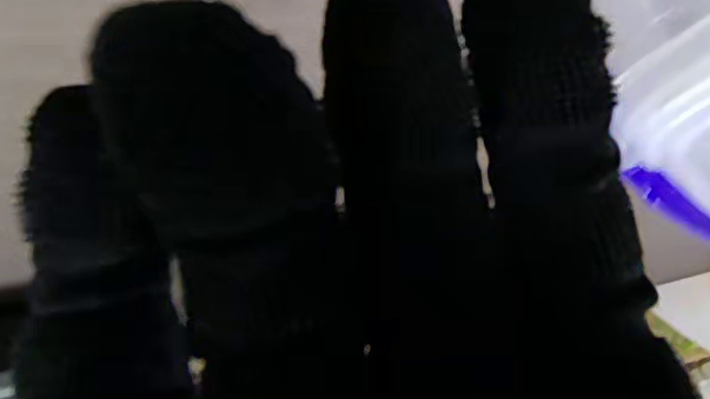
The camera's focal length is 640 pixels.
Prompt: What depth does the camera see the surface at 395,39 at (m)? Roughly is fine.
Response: Approximately 0.09 m

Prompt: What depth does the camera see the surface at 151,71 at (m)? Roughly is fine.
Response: Approximately 0.07 m

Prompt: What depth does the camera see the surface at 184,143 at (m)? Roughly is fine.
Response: Approximately 0.07 m

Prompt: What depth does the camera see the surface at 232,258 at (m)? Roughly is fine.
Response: Approximately 0.08 m

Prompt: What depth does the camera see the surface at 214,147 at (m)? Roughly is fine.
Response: Approximately 0.07 m

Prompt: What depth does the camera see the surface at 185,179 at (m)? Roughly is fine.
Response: Approximately 0.07 m

